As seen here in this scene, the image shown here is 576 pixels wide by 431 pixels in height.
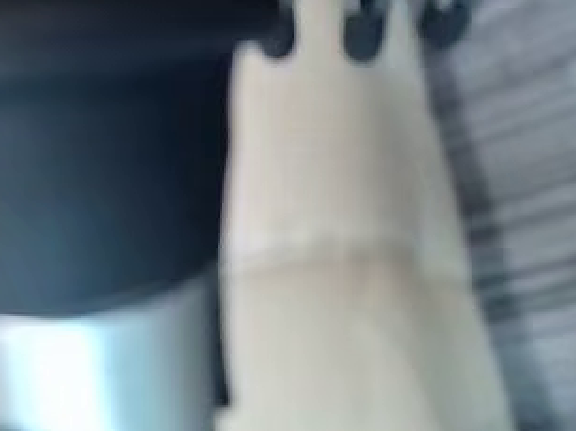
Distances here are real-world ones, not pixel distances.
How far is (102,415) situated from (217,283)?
1.8 centimetres

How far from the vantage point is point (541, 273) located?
60.1 cm

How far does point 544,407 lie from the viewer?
58.5cm

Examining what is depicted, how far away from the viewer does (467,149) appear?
2.173ft

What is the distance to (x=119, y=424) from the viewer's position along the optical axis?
6.2 cm

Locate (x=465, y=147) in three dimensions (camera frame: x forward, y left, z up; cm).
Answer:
(66.4, -20.8, 8.0)

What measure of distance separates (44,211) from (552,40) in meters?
0.69

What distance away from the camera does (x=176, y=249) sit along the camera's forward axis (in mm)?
60

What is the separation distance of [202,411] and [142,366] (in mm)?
11

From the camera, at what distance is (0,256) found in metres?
0.05

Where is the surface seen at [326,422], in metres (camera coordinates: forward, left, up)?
(0.265, -0.017, -0.094)

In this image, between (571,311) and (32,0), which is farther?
(571,311)

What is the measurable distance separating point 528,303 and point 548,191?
0.397ft

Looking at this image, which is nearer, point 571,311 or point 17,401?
point 17,401

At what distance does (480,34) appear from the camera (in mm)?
680

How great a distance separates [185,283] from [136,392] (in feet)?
0.04

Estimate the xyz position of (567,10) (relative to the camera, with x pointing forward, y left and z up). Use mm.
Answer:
(628, -312, 230)

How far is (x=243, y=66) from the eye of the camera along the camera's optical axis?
32.1 cm

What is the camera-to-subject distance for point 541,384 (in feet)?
1.93

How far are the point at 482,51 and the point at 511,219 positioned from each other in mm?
206

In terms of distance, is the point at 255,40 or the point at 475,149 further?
the point at 475,149
